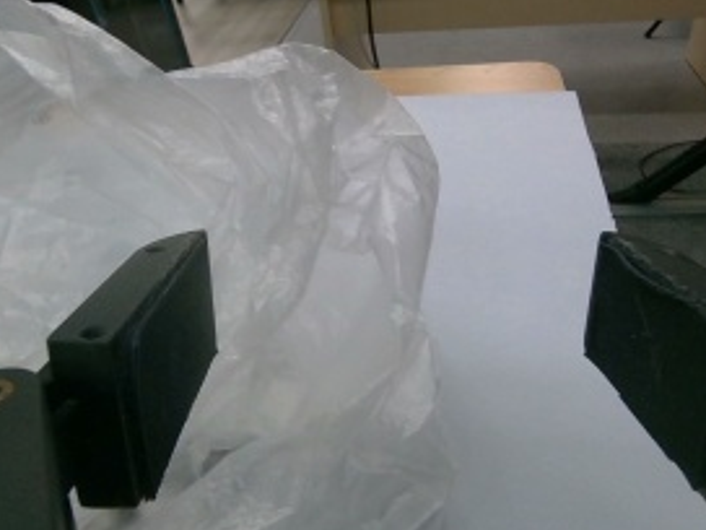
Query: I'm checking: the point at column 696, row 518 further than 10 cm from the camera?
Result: yes
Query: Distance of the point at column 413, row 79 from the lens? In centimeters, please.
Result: 46.9 cm
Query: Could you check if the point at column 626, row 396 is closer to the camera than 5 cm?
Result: no
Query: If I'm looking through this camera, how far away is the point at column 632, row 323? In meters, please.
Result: 0.087 m
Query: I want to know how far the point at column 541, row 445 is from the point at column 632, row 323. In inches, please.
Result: 4.7 in
